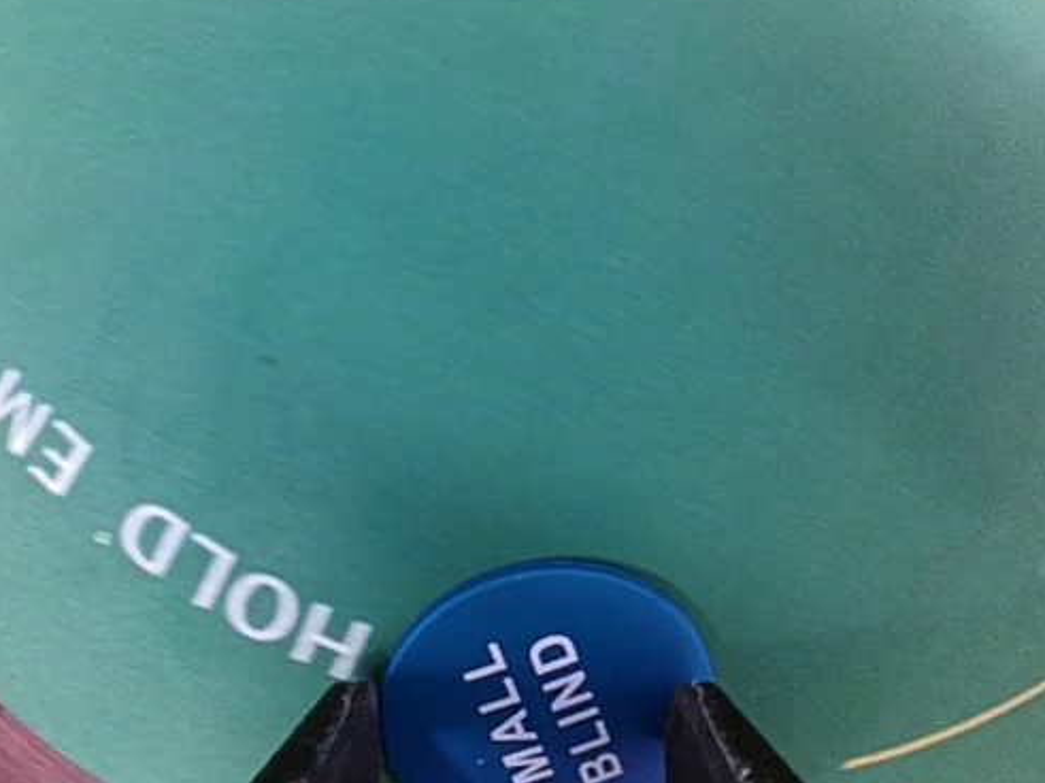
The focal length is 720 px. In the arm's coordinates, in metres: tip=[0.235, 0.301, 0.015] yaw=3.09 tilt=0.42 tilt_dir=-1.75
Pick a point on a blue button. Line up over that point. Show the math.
Blue button: pixel (531, 688)
Going straight down, the gripper lands at: (526, 724)
Gap right in the image ≈ 0.001 m
Gap up in the image ≈ 0.006 m
Image right, in the arm's axes = (cos(yaw), sin(yaw)) = (cos(3.09), sin(3.09)) = (-0.999, 0.052)
Image up, in the arm's axes = (-sin(yaw), cos(yaw)) = (-0.052, -0.999)
Move = gap right × image right + gap up × image up = 0.001 × (-0.999, 0.052) + 0.006 × (-0.052, -0.999) = (-0.001, -0.006) m
Goal = tip + move = (0.235, 0.301) + (-0.001, -0.006) = (0.234, 0.295) m
Distance to move = √((-0.001)² + (-0.006)²) = 0.006 m
Already lined up (within 0.02 m)? 0.006 < 0.02, so yes
